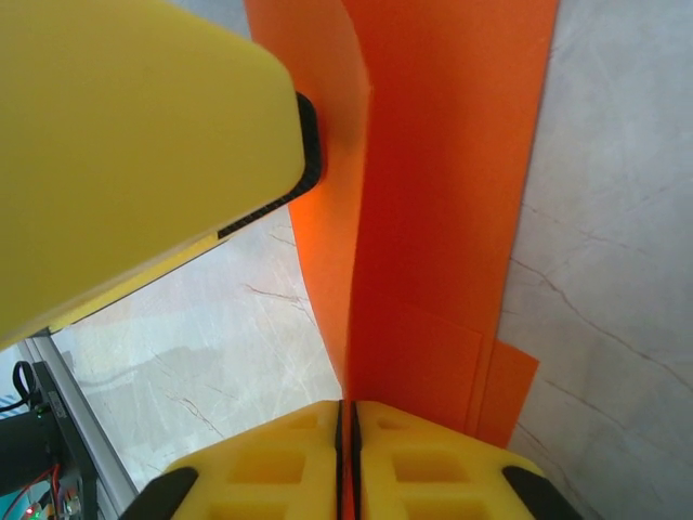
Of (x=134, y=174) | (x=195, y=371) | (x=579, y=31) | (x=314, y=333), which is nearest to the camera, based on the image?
(x=134, y=174)

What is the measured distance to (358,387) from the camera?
93mm

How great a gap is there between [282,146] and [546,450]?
0.06 metres

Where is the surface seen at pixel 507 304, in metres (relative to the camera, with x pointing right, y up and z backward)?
(0.028, -0.007, -0.072)

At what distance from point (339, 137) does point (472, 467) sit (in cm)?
6.6

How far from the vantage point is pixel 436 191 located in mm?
77

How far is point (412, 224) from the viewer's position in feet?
0.27

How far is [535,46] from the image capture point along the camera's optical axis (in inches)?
2.51

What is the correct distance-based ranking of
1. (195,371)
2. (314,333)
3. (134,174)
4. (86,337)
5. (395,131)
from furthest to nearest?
(86,337) > (195,371) > (314,333) > (395,131) > (134,174)

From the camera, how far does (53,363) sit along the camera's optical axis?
404mm

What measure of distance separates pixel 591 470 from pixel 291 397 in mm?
78

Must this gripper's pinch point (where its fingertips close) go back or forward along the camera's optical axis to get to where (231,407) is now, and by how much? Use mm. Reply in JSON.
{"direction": "forward", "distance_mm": 57}

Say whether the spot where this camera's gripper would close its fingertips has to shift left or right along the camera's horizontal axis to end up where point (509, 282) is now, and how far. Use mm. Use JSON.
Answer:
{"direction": "right", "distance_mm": 27}

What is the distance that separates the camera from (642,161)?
2.23 inches

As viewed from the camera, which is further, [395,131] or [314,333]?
[314,333]

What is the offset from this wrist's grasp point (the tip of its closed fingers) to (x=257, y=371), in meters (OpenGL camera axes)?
(-0.028, 0.001, -0.041)

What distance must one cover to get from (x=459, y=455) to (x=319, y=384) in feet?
0.17

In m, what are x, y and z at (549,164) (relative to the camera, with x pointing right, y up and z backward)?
(0.032, 0.015, -0.065)

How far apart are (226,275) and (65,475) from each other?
0.33 metres

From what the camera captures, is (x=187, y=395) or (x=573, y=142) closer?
(x=573, y=142)

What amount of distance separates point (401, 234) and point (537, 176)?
0.087ft

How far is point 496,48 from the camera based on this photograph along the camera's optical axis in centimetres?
6.7

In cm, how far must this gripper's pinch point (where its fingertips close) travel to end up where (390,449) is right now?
2.7

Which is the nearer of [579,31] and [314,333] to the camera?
[579,31]

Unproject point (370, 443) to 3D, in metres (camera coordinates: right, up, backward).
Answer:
(0.005, -0.030, -0.069)

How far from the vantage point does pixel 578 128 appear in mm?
62

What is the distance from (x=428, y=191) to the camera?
0.08 metres
